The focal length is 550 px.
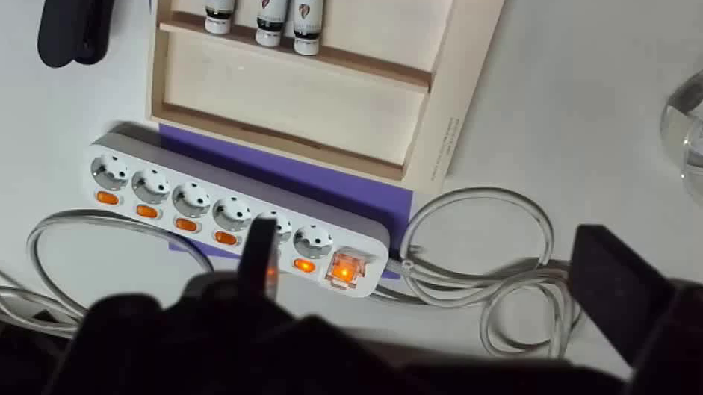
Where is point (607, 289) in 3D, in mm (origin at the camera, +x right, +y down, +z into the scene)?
(65, 23, 145)

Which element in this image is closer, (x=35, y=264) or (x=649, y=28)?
(x=649, y=28)

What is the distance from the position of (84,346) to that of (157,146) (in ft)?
1.566

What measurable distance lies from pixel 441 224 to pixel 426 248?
32 mm

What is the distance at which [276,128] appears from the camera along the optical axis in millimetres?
524

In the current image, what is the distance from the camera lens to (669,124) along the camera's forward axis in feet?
1.601

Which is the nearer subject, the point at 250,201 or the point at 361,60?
the point at 361,60

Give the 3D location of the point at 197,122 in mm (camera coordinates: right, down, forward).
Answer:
(-149, -73, 520)

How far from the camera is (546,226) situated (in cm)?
54.9

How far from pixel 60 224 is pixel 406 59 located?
0.426 meters

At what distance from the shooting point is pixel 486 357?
62.7 centimetres

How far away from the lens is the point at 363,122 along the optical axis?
20.17 inches

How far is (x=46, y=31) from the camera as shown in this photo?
0.452m

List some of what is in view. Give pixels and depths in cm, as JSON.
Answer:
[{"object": "large switch", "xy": [345, 272], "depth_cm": 55.1}, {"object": "small switch", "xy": [304, 266], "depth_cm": 55.5}]

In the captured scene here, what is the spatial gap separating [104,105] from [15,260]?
249 mm

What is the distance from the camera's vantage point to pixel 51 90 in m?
0.533

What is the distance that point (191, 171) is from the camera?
52.5 cm

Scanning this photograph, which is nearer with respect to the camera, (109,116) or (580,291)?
(580,291)
